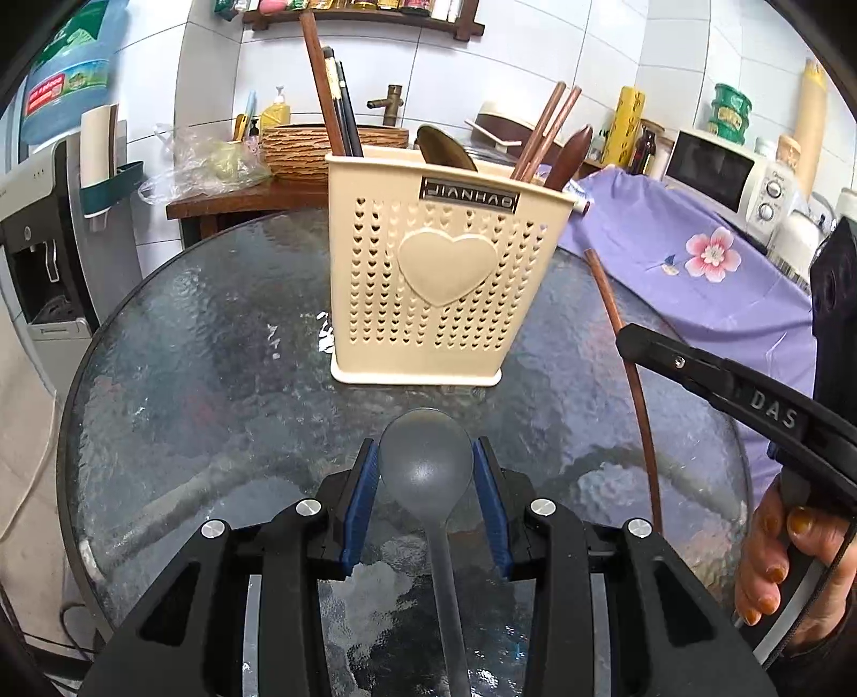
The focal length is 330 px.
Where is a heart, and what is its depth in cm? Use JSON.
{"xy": [442, 267], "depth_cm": 18.2}
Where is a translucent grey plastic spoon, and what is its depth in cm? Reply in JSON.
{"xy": [423, 451], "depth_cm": 12.5}
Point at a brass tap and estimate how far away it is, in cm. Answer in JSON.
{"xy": [391, 105], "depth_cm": 78.1}
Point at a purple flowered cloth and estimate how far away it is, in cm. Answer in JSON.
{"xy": [664, 228], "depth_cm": 68.7}
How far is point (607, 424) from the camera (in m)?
0.250
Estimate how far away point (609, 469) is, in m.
0.214
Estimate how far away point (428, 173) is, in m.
0.144
